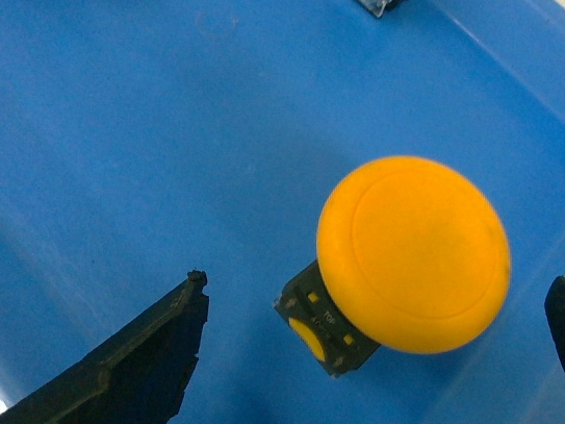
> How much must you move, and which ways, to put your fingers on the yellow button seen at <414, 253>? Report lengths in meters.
right 0.006 metres, up 0.024 metres, back 0.015 metres
